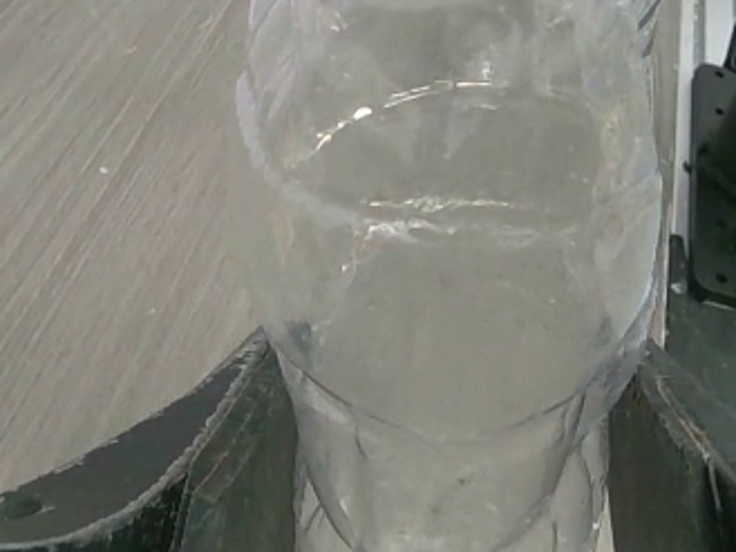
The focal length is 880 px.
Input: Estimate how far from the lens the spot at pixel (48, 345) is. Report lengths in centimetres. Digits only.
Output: 38.5
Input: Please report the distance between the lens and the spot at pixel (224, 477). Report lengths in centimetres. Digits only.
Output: 10.0
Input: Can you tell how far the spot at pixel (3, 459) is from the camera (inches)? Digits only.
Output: 13.9
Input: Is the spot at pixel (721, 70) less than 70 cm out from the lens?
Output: Yep
